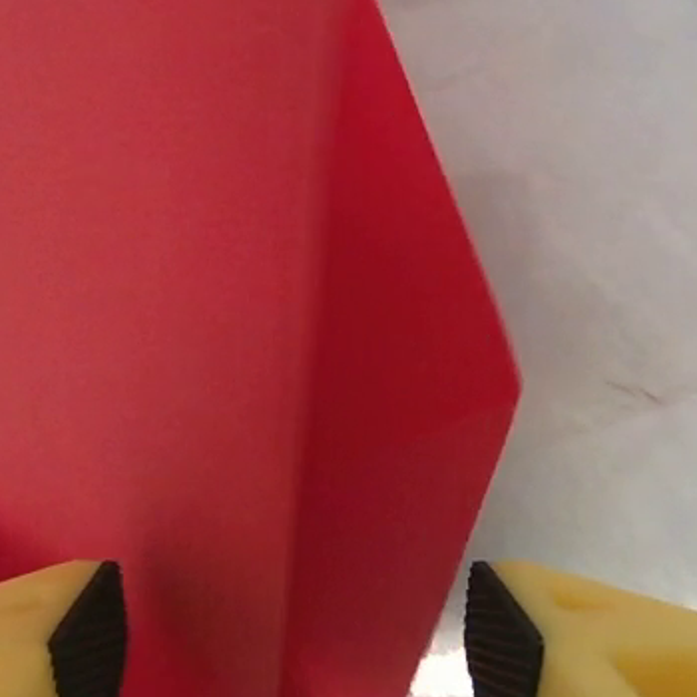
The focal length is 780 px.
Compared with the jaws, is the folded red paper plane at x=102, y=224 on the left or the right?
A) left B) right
A)
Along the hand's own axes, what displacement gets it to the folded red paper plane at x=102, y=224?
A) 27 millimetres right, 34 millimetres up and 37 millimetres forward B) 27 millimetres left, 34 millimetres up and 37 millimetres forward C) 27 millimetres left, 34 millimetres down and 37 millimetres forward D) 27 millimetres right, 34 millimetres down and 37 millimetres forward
B)
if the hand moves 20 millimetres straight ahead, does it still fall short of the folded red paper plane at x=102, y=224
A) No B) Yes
B)
